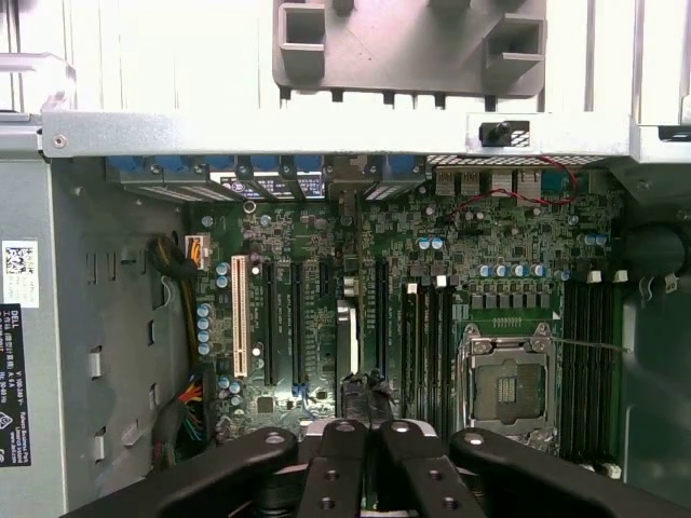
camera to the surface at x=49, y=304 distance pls approx. 16.4 cm
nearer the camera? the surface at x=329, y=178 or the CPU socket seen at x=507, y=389 the surface at x=329, y=178
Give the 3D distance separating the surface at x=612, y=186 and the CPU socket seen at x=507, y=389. approx. 17.3 cm
